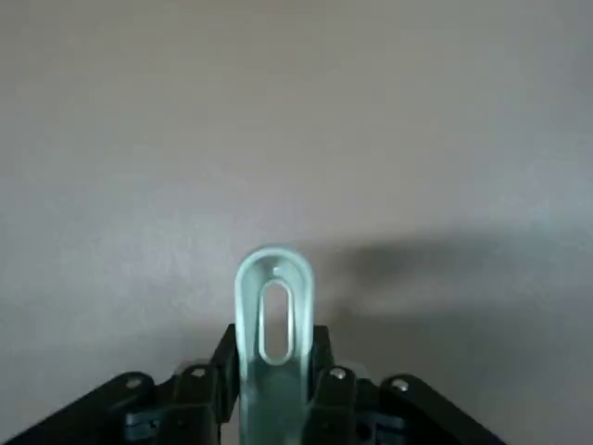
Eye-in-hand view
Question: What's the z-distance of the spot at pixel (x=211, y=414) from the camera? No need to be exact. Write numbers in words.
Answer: four inches

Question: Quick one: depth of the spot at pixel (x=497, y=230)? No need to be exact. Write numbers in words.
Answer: ten inches

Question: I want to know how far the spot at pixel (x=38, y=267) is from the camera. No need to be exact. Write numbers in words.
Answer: ten inches

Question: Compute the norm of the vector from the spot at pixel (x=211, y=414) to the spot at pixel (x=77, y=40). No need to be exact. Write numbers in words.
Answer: twelve inches

